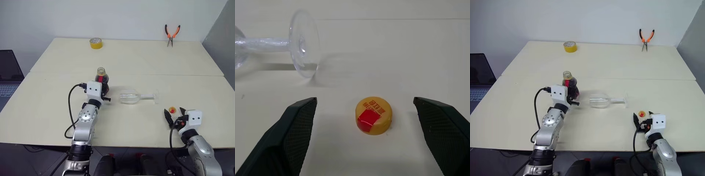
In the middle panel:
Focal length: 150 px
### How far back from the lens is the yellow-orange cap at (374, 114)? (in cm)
about 10.7 centimeters

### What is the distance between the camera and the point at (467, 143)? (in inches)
about 2.3 inches

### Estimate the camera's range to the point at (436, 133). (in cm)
about 8.1 centimeters

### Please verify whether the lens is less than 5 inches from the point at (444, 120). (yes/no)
yes

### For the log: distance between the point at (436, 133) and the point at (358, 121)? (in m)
about 0.050 meters

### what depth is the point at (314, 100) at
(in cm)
about 9.7 centimeters

